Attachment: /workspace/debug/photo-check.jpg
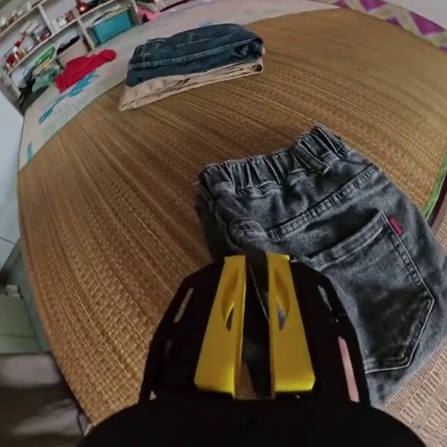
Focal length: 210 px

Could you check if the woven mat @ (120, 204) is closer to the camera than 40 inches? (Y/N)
Y

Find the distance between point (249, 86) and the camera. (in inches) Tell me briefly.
The camera is 21.9 inches from point (249, 86).

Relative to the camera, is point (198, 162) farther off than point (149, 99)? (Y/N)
N

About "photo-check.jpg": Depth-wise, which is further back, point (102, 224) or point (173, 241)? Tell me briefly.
It would be point (102, 224).

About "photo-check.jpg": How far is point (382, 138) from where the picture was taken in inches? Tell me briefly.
The camera is 16.0 inches from point (382, 138).

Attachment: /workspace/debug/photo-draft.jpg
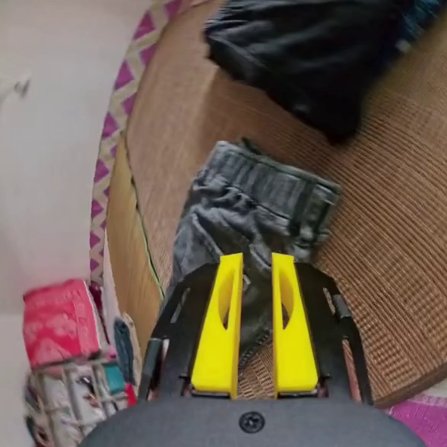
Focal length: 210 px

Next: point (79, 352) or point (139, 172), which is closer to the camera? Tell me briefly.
Point (139, 172) sits closer.

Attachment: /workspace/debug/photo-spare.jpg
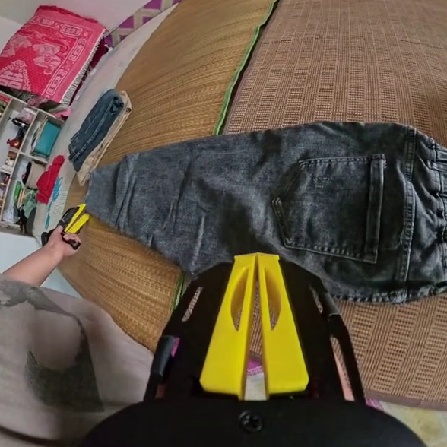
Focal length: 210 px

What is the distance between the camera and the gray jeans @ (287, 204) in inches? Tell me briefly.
Approximately 14.8 inches.

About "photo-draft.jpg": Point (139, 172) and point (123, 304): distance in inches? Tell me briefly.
34.8 inches or so.

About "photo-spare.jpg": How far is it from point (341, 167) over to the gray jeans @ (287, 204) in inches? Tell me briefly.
Around 4.6 inches, point to point.

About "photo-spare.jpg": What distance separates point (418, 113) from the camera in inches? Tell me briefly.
Somewhere near 11.6 inches.

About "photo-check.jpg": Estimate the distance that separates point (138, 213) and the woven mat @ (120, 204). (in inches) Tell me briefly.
Around 2.6 inches, point to point.

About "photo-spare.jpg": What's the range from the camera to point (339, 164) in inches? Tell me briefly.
Maybe 13.1 inches.

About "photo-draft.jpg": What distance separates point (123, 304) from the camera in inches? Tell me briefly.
53.0 inches or so.

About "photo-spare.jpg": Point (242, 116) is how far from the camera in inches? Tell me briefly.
Roughly 20.5 inches.

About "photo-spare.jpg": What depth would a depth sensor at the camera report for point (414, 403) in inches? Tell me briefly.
The camera is 7.2 inches from point (414, 403).

